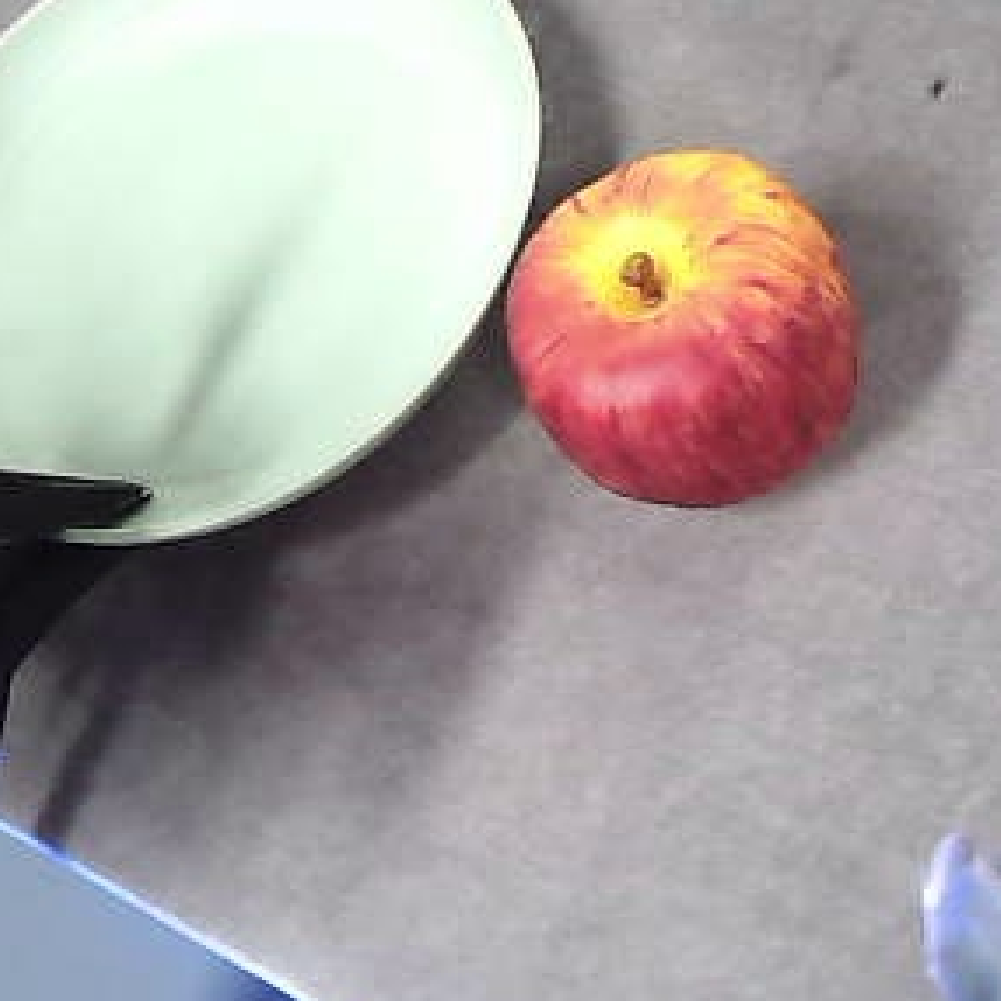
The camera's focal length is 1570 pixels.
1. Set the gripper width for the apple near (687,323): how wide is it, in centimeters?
My estimate is 6.8 centimeters.
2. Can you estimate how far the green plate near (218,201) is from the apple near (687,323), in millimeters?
188 millimeters or so.
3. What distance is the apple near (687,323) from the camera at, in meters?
0.310 meters.
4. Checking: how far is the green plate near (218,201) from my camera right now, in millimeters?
I'd say 452 millimeters.
